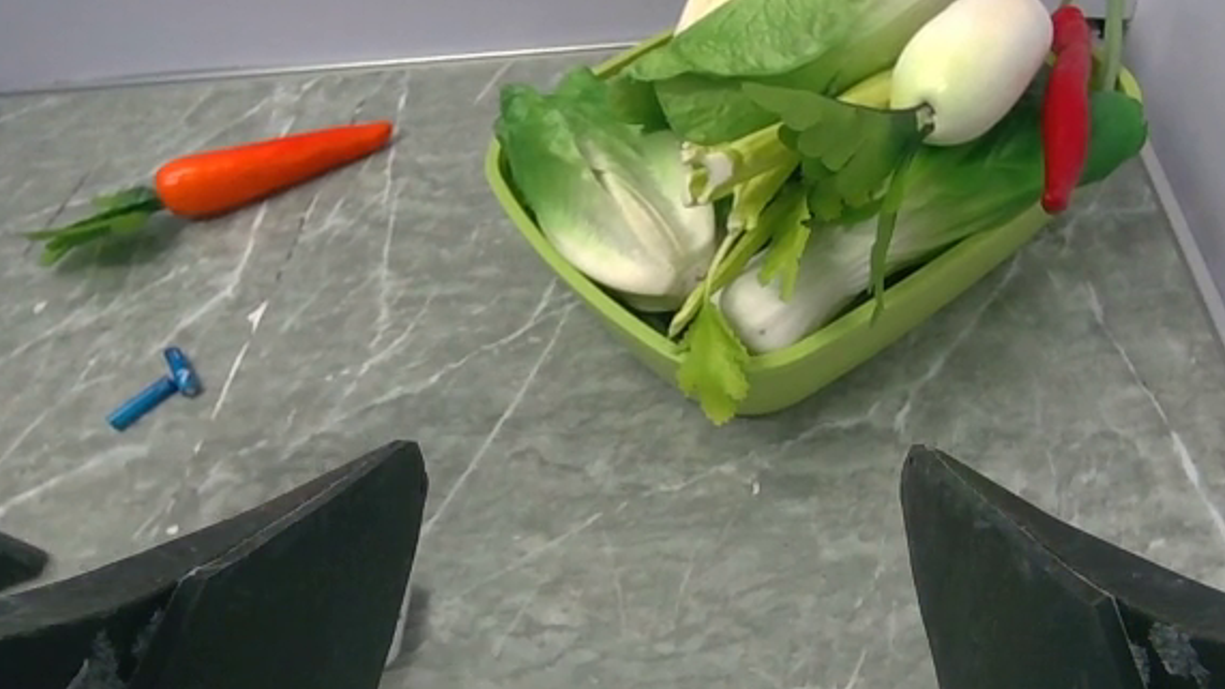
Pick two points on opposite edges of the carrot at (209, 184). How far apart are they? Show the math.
Real span ≈ 4.7 cm
Opposite edges: (200, 153), (218, 215)
Span in pixels = √((218 − 200)² + (215 − 153)²) = 65 px
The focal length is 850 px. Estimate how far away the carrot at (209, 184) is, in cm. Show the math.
Distance = focal length × real span / span in pixels = 850 × 4.7 / 65 = 61.5 cm
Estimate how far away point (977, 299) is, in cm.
51.4
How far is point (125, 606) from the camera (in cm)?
7.5
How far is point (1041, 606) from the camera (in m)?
0.09
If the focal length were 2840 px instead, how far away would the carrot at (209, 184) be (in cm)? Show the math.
Distance = focal length × real span / span in pixels = 2840 × 4.7 / 65 = 205.4 cm
